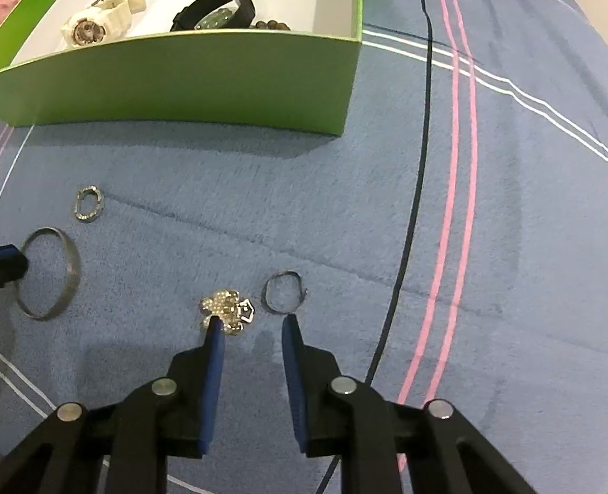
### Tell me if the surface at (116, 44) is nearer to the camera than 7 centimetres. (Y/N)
N

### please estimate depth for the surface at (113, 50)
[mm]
About 112 millimetres

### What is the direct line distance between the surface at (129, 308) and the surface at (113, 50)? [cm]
About 13.5 centimetres

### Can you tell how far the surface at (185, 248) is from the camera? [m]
About 0.161 metres

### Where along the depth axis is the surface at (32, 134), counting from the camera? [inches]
About 7.0 inches

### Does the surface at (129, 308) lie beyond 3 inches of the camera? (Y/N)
Y

